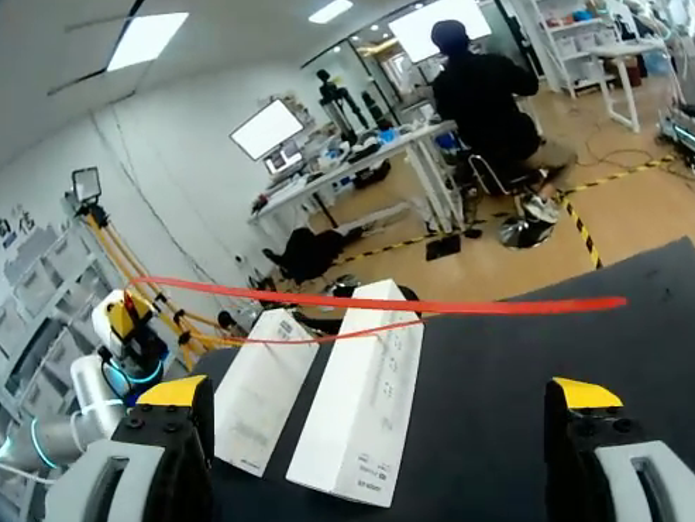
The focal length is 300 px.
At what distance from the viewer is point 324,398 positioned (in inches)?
11.59

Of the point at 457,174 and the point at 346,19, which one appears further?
the point at 346,19

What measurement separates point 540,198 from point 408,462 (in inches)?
63.48

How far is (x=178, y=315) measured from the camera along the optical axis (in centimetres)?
187.8

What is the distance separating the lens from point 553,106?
2710 mm

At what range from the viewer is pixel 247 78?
12.344 feet

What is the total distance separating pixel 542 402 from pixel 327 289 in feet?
6.818

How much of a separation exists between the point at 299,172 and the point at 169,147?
1497 millimetres

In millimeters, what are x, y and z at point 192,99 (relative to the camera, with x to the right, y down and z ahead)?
(-1929, -1903, 2851)

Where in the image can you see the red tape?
[484, 306]

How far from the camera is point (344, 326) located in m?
0.374

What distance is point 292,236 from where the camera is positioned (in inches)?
79.05

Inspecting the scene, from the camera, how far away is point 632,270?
0.266 m

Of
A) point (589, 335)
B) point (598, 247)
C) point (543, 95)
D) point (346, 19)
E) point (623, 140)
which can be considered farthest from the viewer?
point (346, 19)

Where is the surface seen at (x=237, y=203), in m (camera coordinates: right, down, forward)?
(-1.244, -0.628, 3.142)

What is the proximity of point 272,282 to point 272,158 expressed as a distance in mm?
1190

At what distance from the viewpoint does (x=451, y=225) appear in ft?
6.559

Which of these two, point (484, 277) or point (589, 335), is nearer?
point (589, 335)
